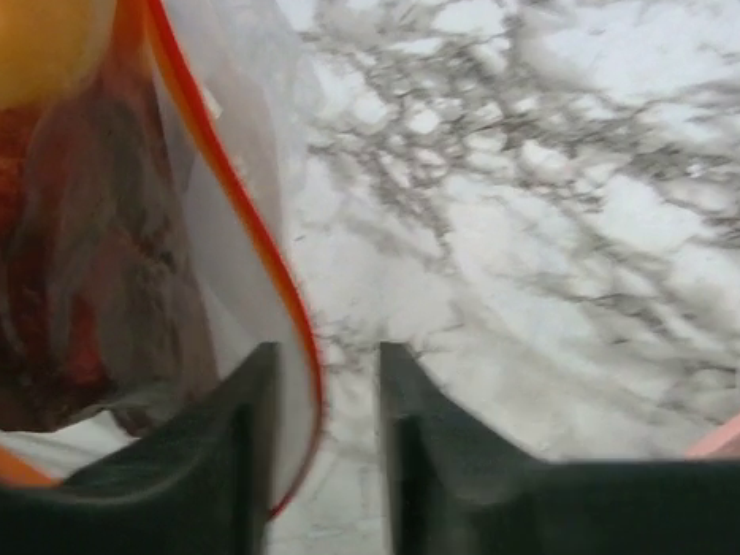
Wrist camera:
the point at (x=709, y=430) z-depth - 0.29 m
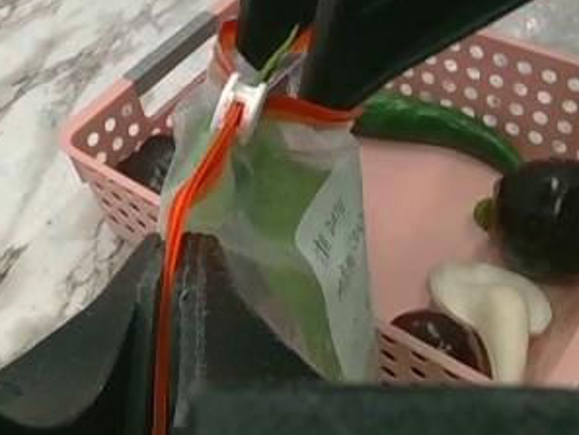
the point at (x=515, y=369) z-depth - 0.37 m
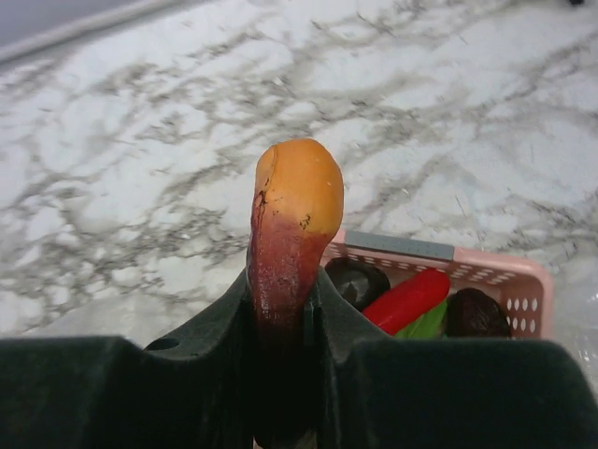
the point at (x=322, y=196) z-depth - 0.11 m
